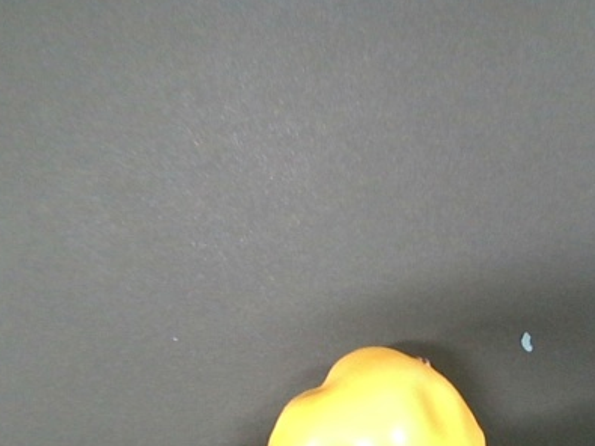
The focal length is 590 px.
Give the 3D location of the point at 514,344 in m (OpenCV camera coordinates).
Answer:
(0.078, 0.043, 0.199)

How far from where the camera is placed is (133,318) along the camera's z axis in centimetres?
22.4

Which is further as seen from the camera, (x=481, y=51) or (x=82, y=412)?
(x=82, y=412)

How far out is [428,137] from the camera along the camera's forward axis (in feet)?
0.678

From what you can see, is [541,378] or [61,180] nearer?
[541,378]

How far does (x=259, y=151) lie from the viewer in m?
0.217

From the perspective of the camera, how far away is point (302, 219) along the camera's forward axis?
0.214 metres

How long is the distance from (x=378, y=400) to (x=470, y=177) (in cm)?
8.6

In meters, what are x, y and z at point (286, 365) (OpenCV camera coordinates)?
(-0.004, 0.052, 0.213)

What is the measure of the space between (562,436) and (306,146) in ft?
0.459

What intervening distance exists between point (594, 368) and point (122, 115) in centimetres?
19.4

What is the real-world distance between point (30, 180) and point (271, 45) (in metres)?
0.103

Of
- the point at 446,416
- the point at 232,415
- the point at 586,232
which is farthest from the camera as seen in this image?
the point at 232,415

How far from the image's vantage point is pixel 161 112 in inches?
8.81

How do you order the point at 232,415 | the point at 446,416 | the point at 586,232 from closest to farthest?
the point at 446,416, the point at 586,232, the point at 232,415

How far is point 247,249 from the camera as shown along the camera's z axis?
0.217 meters

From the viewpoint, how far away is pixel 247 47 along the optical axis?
0.219 m

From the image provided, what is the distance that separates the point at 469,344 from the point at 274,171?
0.094 m

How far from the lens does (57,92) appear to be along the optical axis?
23.1cm

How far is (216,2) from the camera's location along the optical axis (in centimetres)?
22.1

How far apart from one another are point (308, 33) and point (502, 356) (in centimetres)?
13.5

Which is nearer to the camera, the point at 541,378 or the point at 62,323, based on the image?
the point at 541,378

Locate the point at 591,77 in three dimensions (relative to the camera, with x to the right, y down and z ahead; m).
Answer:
(0.102, -0.051, 0.197)
